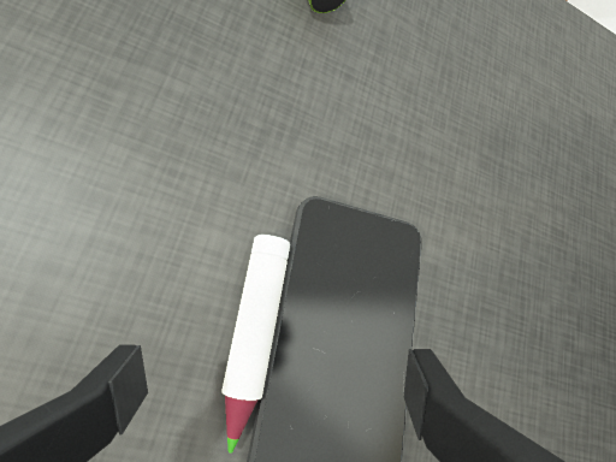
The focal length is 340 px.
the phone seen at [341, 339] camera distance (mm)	168
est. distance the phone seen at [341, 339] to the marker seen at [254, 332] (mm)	47
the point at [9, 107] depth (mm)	149
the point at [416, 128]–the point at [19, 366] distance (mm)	238
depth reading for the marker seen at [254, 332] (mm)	147
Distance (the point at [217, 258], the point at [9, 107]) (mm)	113
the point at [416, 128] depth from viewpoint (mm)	220
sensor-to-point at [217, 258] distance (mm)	165
